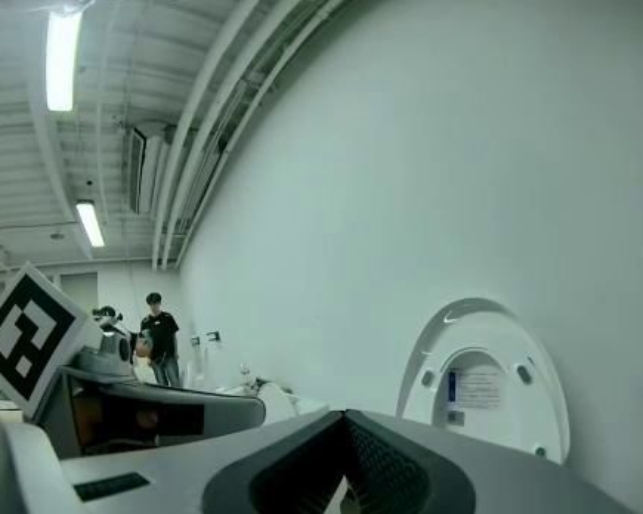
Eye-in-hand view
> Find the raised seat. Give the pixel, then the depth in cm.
x=485, y=378, 40 cm
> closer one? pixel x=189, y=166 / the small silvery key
I can't see the small silvery key here.
